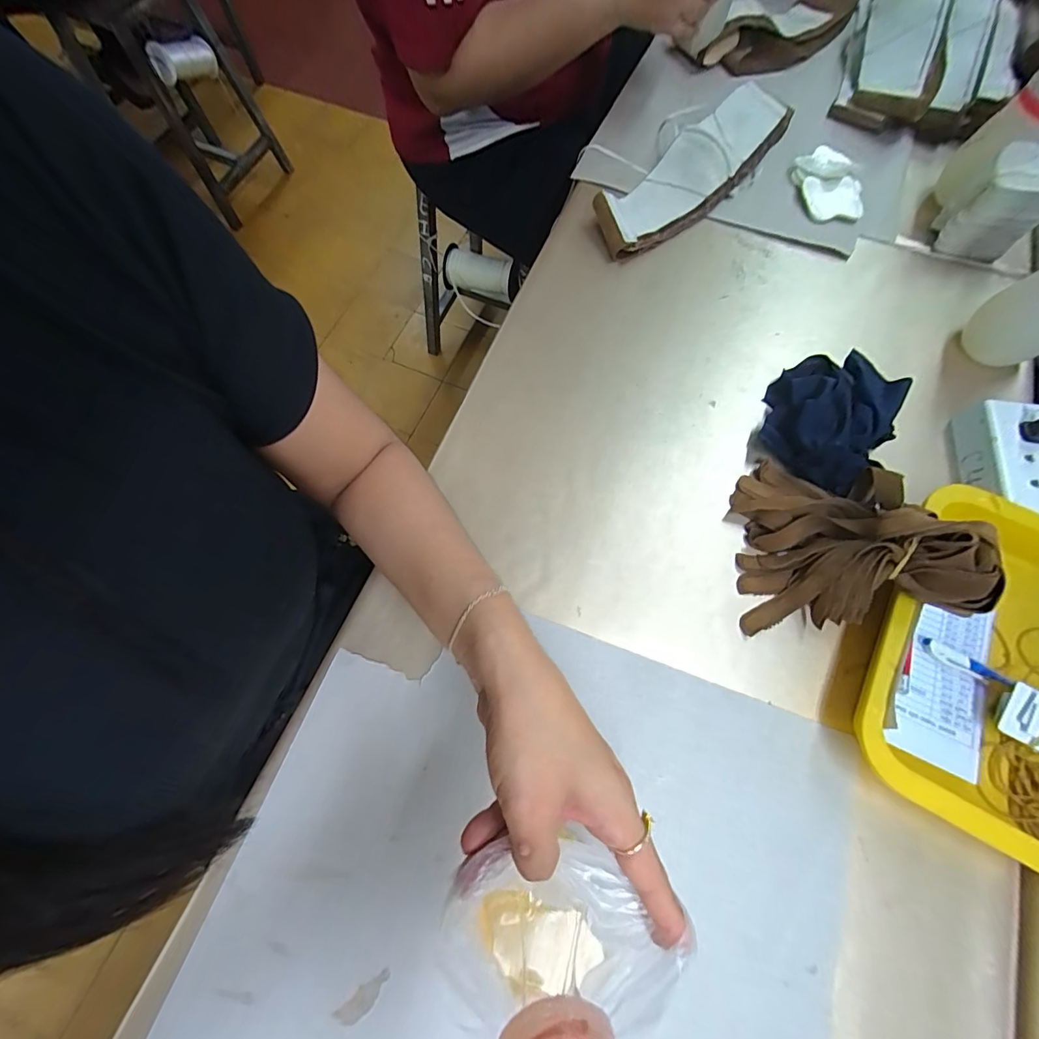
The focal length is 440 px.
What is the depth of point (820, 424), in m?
0.40
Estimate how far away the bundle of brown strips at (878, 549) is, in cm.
35.5
